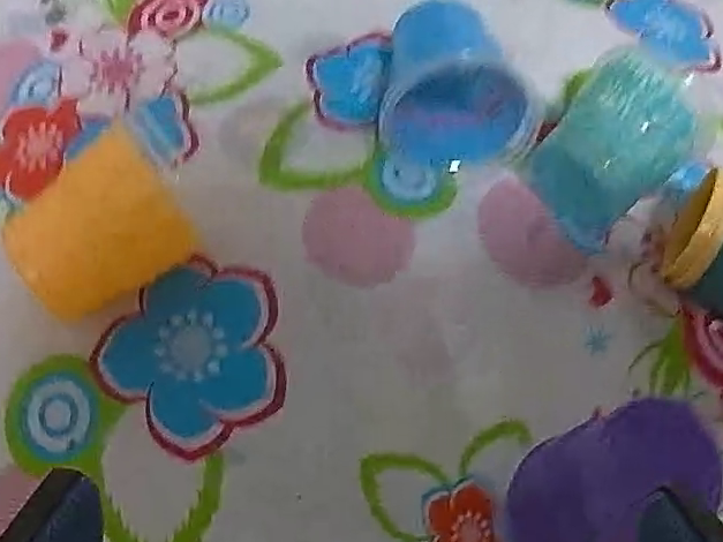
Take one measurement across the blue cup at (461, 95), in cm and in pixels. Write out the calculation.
Physical span ≈ 8.4 cm
Edges: (449, 169), (475, 11)
Apparent span = √((475 - 449)² + (169 - 11)²) = 160 px
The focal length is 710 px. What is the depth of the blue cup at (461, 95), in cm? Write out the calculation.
Distance = focal length × physical span / apparent span = 710 × 8.4 / 160 = 37.3 cm
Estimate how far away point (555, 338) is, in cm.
32.2
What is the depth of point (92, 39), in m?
0.390
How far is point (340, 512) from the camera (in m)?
0.277
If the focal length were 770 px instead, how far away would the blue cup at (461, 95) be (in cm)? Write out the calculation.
Distance = focal length × physical span / apparent span = 770 × 8.4 / 160 = 40.4 cm
